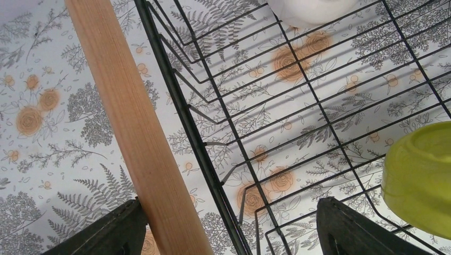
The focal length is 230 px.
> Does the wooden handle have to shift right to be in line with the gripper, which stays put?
Yes.
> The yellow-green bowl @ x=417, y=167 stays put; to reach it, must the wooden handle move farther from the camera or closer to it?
Farther.
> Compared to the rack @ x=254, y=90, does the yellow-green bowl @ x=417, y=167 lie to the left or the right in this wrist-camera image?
Right.
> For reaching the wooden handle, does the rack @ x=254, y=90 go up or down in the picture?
Down.
